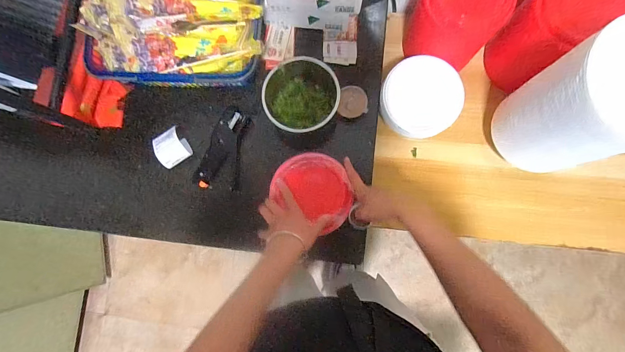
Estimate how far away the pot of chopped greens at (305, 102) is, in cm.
58.9
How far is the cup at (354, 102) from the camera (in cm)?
60.6
